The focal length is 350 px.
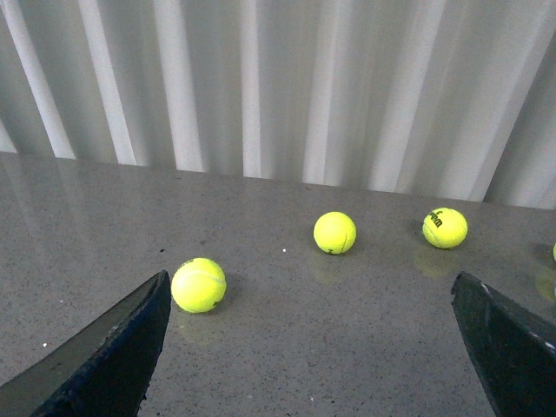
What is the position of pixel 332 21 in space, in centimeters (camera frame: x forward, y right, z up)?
(58.8, 9.3, 32.8)

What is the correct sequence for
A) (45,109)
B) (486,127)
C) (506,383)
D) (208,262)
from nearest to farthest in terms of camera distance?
(506,383) → (208,262) → (486,127) → (45,109)

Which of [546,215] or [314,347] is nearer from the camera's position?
[314,347]

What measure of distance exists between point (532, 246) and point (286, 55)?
1.835ft

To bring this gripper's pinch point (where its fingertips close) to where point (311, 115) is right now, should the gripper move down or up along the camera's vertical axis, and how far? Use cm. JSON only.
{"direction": "up", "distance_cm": 21.5}

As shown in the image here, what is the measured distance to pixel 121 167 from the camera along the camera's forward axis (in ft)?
2.636

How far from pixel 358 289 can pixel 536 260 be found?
0.329 metres

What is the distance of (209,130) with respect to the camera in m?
0.741

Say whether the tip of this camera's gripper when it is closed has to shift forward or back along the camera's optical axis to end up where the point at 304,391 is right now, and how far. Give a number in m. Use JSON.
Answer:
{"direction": "forward", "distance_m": 0.258}

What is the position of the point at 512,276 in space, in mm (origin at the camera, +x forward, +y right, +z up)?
(535, 366, -98)

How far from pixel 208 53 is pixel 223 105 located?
100mm

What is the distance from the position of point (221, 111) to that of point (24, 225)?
0.411 metres

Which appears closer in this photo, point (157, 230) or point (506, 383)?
point (506, 383)

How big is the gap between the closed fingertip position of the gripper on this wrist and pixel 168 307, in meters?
0.041

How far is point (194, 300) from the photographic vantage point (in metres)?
0.418

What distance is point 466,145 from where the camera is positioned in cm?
67.7

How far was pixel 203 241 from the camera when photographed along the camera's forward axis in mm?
572

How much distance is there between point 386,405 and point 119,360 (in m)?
0.354

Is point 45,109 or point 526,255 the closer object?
point 526,255

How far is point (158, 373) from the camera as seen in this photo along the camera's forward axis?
368 millimetres

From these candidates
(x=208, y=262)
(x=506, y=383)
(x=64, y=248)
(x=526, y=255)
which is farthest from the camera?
(x=526, y=255)

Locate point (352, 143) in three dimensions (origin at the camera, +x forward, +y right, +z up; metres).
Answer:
(0.708, 0.153, 0.143)

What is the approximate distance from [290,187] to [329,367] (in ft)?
1.440

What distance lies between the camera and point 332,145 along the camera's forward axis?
2.329ft

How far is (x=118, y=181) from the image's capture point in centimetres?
74.2

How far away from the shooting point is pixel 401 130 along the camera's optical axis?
2.212 feet

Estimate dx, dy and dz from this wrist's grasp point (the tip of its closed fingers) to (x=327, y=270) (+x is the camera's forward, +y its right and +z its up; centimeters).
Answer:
(42.5, 6.7, -6.5)
